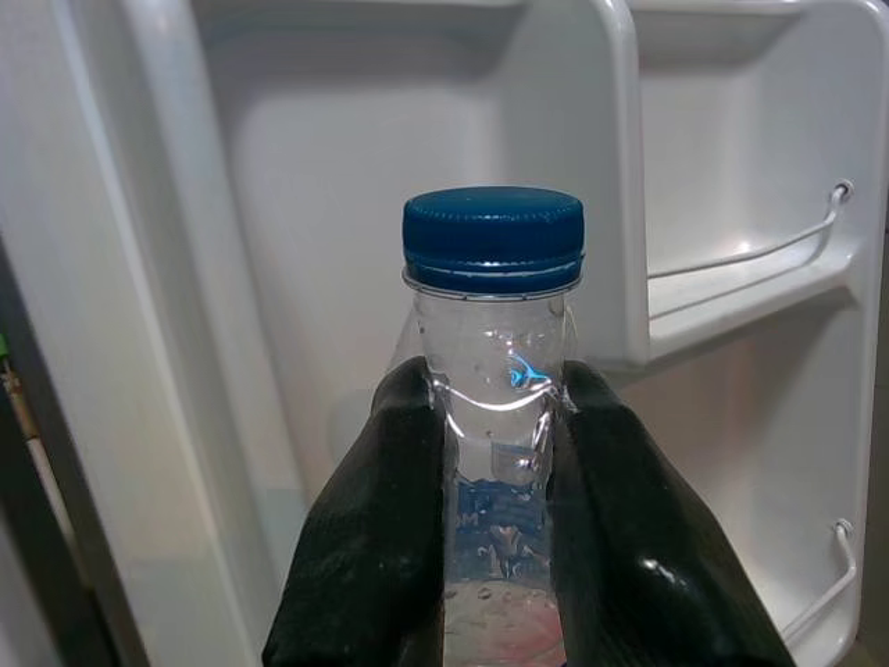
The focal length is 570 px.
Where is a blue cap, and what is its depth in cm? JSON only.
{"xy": [493, 236], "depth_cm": 7.6}
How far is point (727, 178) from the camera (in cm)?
29.9
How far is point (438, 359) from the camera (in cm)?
8.6
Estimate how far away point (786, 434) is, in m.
0.337
